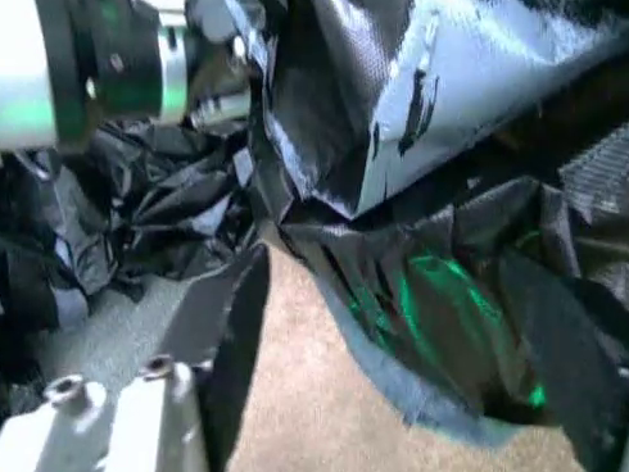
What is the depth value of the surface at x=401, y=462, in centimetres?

51.0

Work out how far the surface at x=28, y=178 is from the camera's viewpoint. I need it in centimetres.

81.8

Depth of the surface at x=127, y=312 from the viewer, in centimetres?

87.4

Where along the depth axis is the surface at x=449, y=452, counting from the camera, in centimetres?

48.9

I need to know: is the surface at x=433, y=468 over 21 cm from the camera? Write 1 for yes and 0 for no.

1

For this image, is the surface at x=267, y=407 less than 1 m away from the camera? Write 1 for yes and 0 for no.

1

